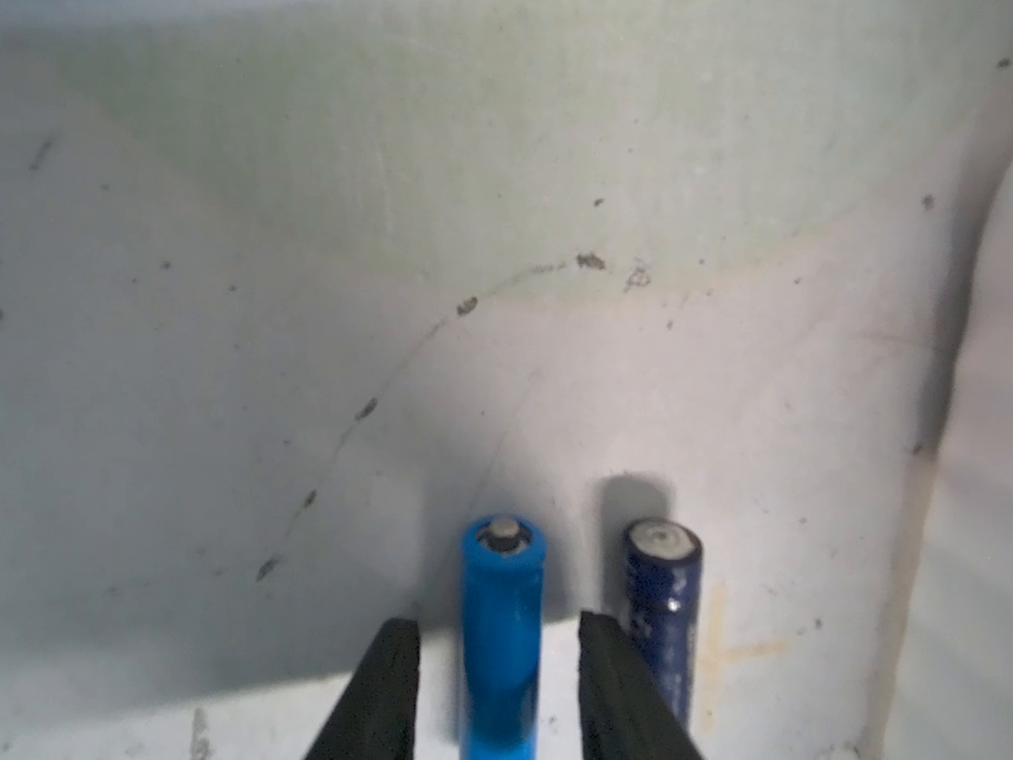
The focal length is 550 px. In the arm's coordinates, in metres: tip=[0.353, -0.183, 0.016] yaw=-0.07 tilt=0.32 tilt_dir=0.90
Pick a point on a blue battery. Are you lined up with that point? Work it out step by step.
Blue battery: at (501, 546)
Going straight down, the gripper lands at: (500, 619)
Offset right in the image ≈ 0.000 m
Offset up in the image ≈ 0.016 m
Image right, in the arm's axes = (cos(yaw), sin(yaw)) = (cos(-0.07), sin(-0.07)) = (0.998, -0.070)
Image up, in the arm's axes = (-sin(yaw), cos(yaw)) = (0.070, 0.998)
Move = offset right × image right + offset up × image up = 0.000 × (0.998, -0.070) + 0.016 × (0.070, 0.998) = (0.001, 0.016) m
Goal = tip + move = (0.353, -0.183) + (0.001, 0.016) = (0.354, -0.167) m
Length of the move = √(0.001² + 0.016²) = 0.016 m
Lined up (within 0.02 m)? 0.016 < 0.02, so yes
